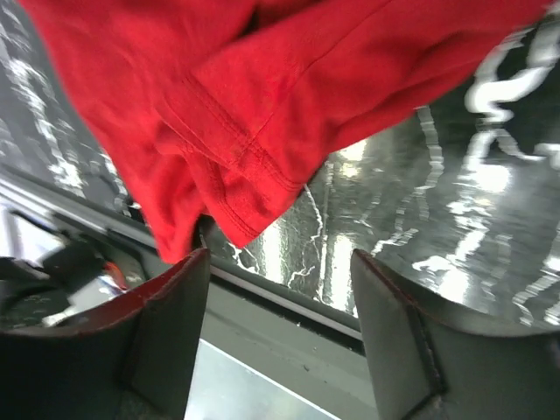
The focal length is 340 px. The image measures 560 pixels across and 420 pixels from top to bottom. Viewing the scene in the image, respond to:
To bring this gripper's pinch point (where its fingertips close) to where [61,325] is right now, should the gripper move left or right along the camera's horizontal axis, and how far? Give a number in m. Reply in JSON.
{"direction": "left", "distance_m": 0.047}

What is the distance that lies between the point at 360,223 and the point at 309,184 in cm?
4.2

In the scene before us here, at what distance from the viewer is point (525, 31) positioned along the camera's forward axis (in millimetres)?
133

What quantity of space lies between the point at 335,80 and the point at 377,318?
4.00 inches

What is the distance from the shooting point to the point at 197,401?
596 millimetres

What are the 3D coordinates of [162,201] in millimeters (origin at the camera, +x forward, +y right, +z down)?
(298, -105, -11)

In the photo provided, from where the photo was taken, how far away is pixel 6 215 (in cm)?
58.6

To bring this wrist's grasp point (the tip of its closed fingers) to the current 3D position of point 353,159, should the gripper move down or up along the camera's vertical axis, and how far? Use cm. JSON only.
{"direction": "up", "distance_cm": 5.1}

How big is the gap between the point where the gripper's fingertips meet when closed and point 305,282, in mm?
138

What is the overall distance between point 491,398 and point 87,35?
28.3 centimetres

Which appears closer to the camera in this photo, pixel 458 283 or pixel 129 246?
pixel 458 283

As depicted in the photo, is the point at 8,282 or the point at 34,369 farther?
the point at 8,282

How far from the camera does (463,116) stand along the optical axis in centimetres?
15.9

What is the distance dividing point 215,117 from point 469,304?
0.19 metres

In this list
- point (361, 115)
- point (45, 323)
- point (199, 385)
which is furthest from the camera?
point (199, 385)

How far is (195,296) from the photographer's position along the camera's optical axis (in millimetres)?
125

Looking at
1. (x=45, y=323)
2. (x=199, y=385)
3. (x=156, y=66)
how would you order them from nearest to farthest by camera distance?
1. (x=156, y=66)
2. (x=45, y=323)
3. (x=199, y=385)

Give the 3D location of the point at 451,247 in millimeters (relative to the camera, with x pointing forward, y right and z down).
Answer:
(196, 96, 19)

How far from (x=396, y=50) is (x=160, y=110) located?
139 mm

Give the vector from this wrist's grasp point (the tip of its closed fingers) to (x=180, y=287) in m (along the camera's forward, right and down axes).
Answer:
(-0.042, -0.031, 0.004)

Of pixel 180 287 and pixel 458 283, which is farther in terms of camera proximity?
pixel 458 283

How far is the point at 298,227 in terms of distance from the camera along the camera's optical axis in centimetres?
25.3

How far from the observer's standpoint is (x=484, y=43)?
13.1 centimetres

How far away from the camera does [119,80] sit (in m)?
0.24

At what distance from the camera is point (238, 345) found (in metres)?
0.40

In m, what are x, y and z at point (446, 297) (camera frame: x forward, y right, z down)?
(0.215, 0.103, 0.053)

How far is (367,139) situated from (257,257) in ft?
0.49
